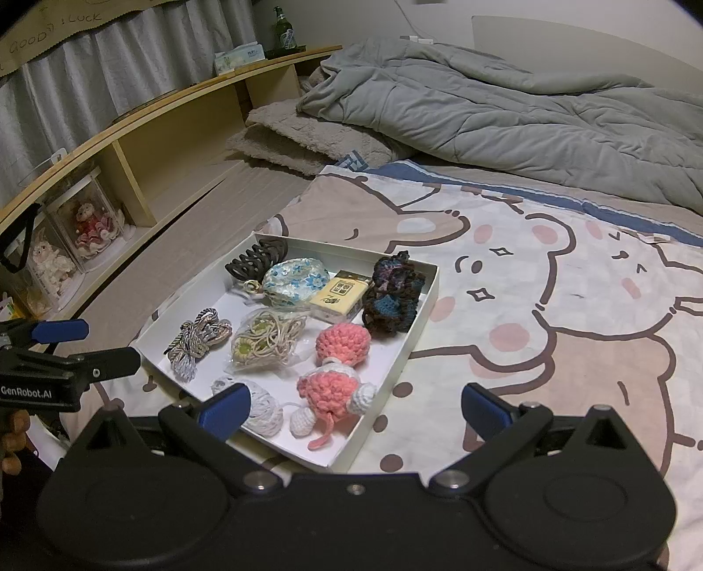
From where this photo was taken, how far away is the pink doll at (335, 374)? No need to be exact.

It's about 29 cm away.

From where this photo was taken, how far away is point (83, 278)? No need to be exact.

It's about 60 cm away.

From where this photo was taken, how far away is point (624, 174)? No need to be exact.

It's about 52 cm away.

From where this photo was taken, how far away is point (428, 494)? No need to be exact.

It's about 5 cm away.

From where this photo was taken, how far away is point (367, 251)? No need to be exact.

It's about 43 cm away.

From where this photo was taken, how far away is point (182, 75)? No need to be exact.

It's about 85 cm away.

